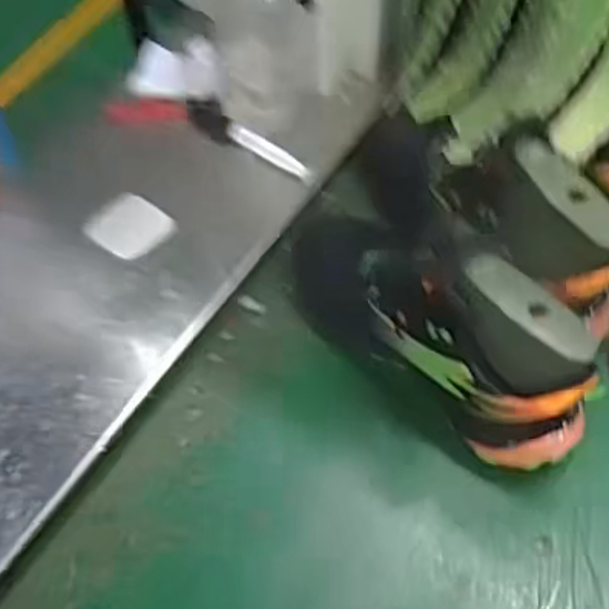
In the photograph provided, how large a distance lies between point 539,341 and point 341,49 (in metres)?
0.369

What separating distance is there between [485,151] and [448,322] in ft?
0.434

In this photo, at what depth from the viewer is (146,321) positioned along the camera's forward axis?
2.246 feet

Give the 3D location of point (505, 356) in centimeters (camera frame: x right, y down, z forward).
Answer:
(13.1, 3.4, 55.7)

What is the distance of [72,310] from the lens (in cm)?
68.4

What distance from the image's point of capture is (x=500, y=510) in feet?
2.019

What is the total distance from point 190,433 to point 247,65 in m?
0.321

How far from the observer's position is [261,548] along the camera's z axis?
0.616 meters

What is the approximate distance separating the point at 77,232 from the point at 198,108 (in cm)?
17.8

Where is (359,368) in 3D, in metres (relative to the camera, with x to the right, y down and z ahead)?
(0.044, 0.052, 0.690)

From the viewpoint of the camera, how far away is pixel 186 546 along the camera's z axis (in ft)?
2.014

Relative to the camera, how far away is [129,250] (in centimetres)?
71.3

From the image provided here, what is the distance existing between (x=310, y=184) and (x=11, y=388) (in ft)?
0.975

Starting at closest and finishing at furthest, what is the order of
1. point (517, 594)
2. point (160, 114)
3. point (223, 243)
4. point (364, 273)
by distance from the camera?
point (517, 594) → point (364, 273) → point (223, 243) → point (160, 114)

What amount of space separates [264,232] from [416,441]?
217 millimetres

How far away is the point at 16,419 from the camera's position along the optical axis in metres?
0.637

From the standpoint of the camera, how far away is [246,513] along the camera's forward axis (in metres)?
0.632

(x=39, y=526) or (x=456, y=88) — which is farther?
(x=456, y=88)

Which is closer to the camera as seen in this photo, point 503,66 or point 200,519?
point 200,519

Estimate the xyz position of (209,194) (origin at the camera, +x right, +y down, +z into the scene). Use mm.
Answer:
(-81, -94, 750)

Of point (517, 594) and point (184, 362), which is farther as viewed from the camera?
point (184, 362)

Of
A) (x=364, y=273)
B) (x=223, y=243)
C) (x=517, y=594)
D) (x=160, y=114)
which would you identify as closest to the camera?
(x=517, y=594)

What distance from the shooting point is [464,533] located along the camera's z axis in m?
0.609
